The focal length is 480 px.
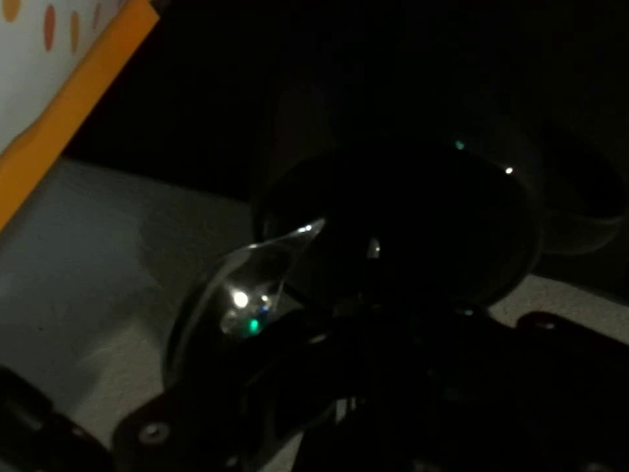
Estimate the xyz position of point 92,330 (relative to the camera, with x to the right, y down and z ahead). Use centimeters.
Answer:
(-9.8, 4.2, 21.0)

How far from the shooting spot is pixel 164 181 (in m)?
0.283

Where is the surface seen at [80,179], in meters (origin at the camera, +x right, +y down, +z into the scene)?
(-0.133, -0.032, 0.270)

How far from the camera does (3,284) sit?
8.45 inches

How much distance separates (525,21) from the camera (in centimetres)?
20.2

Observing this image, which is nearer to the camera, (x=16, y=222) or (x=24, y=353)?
(x=24, y=353)

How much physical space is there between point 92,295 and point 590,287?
0.962 feet

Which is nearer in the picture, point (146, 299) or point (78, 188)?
point (146, 299)

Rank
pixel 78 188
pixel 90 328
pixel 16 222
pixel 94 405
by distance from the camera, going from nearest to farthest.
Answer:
pixel 94 405 → pixel 90 328 → pixel 16 222 → pixel 78 188

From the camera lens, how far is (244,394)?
94 millimetres

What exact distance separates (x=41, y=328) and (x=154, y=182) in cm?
10.8

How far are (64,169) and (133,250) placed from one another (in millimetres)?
73

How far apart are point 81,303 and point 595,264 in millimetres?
288

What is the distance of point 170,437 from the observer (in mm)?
82

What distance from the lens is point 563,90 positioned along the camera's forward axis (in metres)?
0.222

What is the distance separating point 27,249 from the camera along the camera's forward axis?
230 mm

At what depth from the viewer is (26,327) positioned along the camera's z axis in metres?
0.203

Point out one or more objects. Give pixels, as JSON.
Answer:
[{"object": "clear bowl", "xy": [221, 307]}]
